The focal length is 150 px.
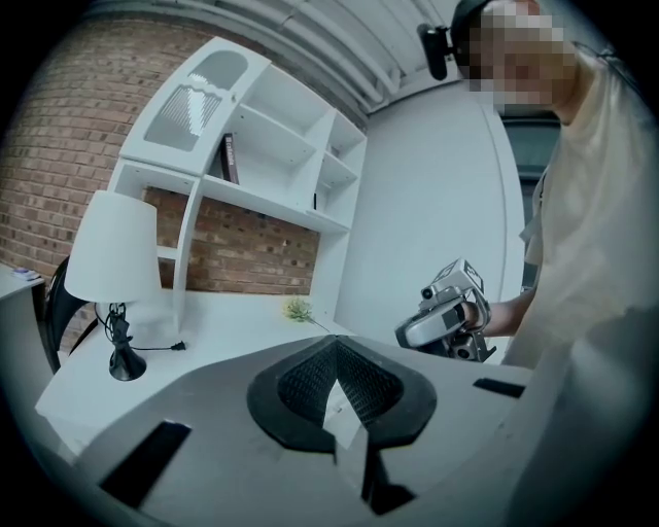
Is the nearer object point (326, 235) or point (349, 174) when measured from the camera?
point (349, 174)

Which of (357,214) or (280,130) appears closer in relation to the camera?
(280,130)

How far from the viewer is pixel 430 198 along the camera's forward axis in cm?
82.6

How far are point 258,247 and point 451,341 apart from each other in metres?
0.88

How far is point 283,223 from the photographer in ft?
2.93

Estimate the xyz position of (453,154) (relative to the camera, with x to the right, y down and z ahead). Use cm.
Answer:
(77.9, -67.8, 71.4)

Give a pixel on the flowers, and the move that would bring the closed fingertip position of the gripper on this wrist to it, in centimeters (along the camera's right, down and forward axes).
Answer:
[300,309], offset (-15.9, 18.4, 63.5)

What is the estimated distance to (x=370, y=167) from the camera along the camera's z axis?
120.1 centimetres

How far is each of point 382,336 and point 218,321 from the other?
0.93 m

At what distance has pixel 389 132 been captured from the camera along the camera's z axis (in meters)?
1.08

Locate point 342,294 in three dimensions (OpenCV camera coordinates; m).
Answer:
(0.095, 0.268, 1.227)

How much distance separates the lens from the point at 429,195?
831mm

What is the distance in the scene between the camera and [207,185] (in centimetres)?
43.1

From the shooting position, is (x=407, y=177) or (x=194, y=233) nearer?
(x=194, y=233)

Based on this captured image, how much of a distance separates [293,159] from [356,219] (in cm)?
68.4

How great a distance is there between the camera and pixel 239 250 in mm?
743

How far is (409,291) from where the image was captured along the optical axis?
2.852ft

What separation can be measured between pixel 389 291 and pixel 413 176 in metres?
0.81
